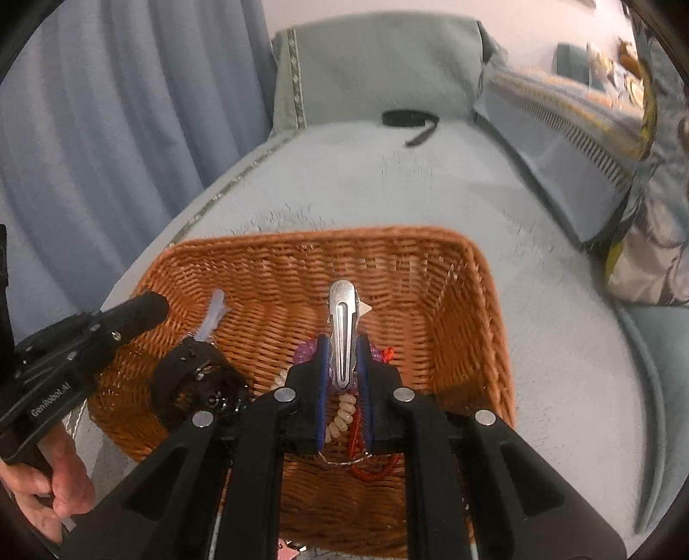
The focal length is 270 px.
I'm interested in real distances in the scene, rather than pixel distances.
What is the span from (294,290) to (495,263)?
20.3 centimetres

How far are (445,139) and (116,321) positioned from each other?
68.8 cm

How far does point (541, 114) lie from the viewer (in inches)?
13.22

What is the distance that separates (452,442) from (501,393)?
5.5 centimetres

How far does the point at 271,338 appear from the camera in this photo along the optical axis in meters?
0.201

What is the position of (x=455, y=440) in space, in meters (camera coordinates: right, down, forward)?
(0.032, 0.045, 0.060)

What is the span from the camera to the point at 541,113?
33.5cm

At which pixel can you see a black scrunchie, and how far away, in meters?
(193,383), 0.124 meters

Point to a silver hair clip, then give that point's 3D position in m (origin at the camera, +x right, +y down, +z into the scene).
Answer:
[343,327], at (0.000, 0.023, 0.128)

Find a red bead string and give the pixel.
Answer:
(375, 467)

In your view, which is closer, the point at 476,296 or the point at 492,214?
the point at 476,296

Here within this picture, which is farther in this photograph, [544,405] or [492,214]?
[492,214]

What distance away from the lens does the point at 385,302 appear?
0.673 ft

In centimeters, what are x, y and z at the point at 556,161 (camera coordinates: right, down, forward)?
(35.4, -19.6, 30.0)

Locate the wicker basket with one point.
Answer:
(469, 301)

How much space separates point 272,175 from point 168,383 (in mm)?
472

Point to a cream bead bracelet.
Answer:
(342, 413)

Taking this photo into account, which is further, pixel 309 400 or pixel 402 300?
pixel 402 300

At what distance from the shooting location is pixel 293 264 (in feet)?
0.690

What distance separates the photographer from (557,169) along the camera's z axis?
298mm

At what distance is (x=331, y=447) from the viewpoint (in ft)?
0.450

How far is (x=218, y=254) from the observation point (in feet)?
0.732
